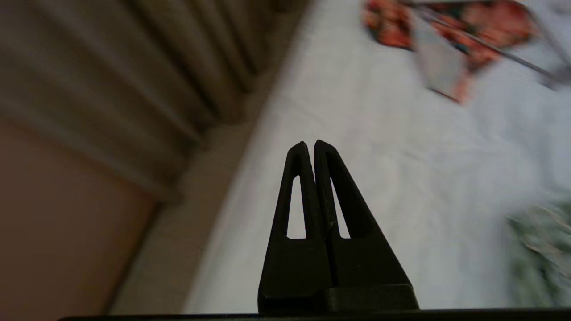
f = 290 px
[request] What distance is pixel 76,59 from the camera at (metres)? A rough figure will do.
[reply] 1.05 m
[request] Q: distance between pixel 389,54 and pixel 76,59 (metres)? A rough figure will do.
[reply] 1.08 m
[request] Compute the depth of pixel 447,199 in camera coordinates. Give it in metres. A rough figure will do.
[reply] 0.57 m
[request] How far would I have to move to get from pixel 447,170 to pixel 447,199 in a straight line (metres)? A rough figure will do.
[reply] 0.06 m
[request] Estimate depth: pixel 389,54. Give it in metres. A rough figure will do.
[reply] 0.77 m
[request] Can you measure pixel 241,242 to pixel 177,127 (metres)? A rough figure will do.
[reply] 1.00 m
